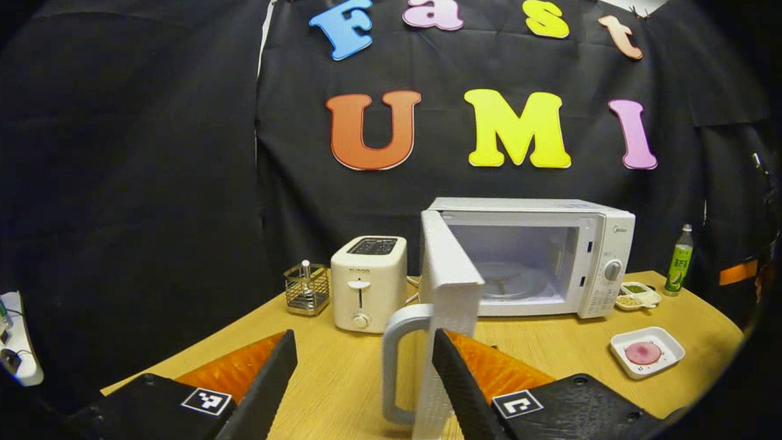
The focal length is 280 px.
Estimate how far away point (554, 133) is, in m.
0.718
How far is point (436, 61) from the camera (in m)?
0.789
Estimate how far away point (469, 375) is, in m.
0.091
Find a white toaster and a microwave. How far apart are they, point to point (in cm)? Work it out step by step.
White toaster: pixel (368, 261), depth: about 45.2 cm
Microwave: pixel (543, 245), depth: about 57.2 cm
Gap in the image plane: about 40.7 cm
Depth gap = 57.2 - 45.2 = 12.0 cm
Straight-line distance = sqrt(gap in the image plane^2 + depth gap^2) = sqrt(40.7^2 + 12.0^2) = 42.4 cm
